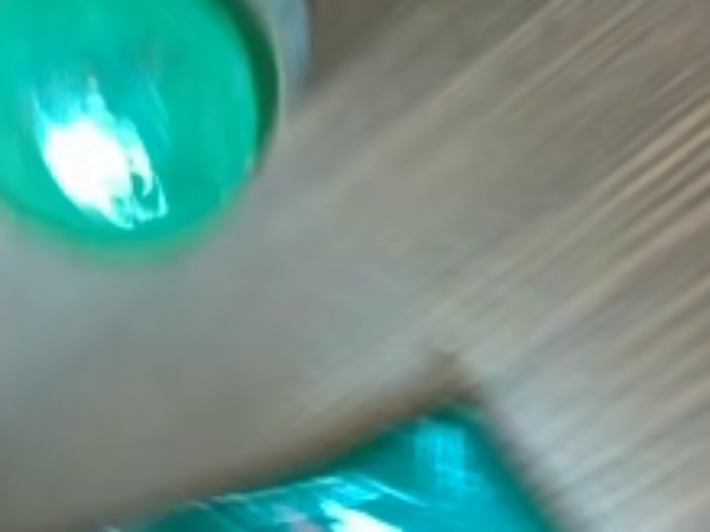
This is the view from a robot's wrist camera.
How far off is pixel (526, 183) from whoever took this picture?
0.295 meters
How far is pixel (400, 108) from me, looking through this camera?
0.289 meters
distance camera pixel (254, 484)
0.344 meters
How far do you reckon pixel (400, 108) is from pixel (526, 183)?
0.041 meters
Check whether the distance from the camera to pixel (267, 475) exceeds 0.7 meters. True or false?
False
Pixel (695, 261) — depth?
0.300 meters
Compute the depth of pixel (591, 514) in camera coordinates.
0.337 meters
